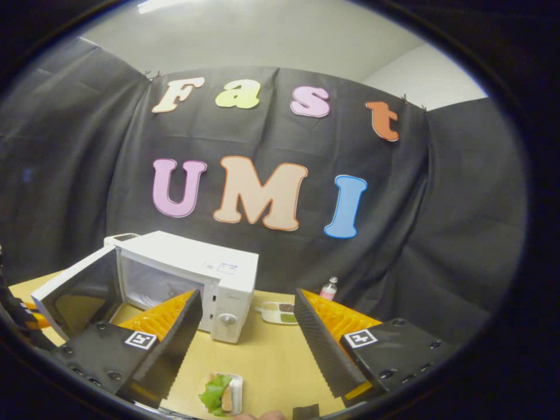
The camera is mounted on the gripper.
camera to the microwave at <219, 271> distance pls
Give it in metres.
0.436

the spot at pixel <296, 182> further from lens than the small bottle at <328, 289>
yes

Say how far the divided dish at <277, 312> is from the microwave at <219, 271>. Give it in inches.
13.7

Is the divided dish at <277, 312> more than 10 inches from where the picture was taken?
yes

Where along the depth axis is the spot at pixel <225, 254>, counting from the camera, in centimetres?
58.0

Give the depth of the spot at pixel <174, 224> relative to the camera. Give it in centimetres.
75.8

